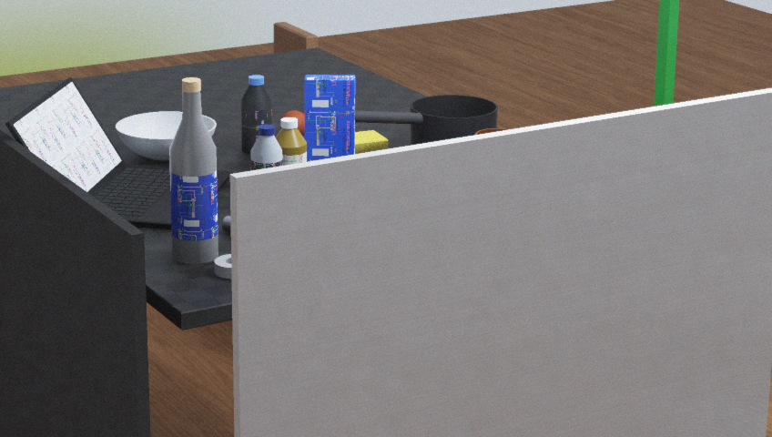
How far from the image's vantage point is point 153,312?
5.355 metres

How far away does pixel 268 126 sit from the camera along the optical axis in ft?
11.119

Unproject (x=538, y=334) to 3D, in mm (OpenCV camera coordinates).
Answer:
(240, 183, 3018)

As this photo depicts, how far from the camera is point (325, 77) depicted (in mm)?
3512

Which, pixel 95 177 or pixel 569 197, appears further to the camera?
pixel 95 177

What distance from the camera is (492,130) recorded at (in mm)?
3585

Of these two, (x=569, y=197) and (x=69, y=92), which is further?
(x=69, y=92)

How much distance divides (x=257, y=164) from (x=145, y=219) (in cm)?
22.4

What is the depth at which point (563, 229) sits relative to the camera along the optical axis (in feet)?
9.786

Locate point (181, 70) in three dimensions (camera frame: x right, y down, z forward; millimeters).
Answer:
(-463, -335, 4337)

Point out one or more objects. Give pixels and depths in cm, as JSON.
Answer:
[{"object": "box", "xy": [330, 116], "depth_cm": 352.0}, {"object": "pot", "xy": [440, 117], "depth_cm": 364.3}]

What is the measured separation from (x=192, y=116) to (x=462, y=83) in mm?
4742

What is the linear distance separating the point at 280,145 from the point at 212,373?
163.9cm

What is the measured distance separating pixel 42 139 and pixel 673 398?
1182 mm

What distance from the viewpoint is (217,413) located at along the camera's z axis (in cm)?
472.3

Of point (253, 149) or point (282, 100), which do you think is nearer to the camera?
point (253, 149)

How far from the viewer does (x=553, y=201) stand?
2.958 meters

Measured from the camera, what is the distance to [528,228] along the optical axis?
9.670 feet
